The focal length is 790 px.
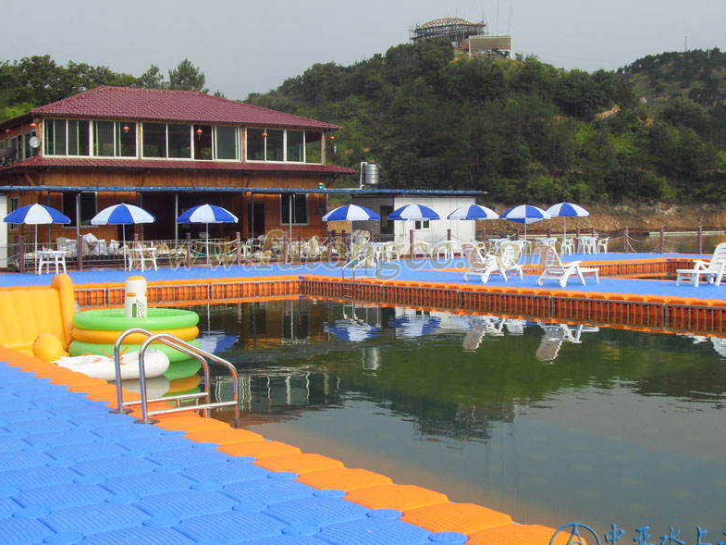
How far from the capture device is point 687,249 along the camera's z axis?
3946 centimetres

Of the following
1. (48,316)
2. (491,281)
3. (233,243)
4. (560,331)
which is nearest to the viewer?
(48,316)

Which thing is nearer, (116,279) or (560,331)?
(560,331)

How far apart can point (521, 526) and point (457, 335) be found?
991 cm

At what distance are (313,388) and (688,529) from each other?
528cm

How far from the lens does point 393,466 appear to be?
6.72 meters

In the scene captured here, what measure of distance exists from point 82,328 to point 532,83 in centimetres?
6078

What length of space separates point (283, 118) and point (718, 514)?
1011 inches

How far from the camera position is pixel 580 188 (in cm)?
5956

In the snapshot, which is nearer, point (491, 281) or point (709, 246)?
point (491, 281)

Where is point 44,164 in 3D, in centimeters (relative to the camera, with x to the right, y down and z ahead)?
(-980, -333, 2419)

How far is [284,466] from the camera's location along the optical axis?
4.44m

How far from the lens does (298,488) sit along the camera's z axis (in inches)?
159

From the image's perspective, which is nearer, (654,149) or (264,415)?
(264,415)

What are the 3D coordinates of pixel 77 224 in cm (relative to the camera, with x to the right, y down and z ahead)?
(-848, -143, 2336)

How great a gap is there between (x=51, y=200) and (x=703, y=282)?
60.1ft

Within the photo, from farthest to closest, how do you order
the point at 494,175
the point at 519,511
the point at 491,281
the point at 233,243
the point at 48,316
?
1. the point at 494,175
2. the point at 233,243
3. the point at 491,281
4. the point at 48,316
5. the point at 519,511

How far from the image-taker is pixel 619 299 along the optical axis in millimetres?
14153

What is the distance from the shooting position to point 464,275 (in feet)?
61.3

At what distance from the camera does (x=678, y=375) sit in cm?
1016

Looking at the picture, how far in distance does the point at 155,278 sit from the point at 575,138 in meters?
50.7

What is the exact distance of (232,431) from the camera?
5.38 meters

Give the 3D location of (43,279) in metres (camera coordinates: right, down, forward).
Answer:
(-7.28, 0.17, 17.92)
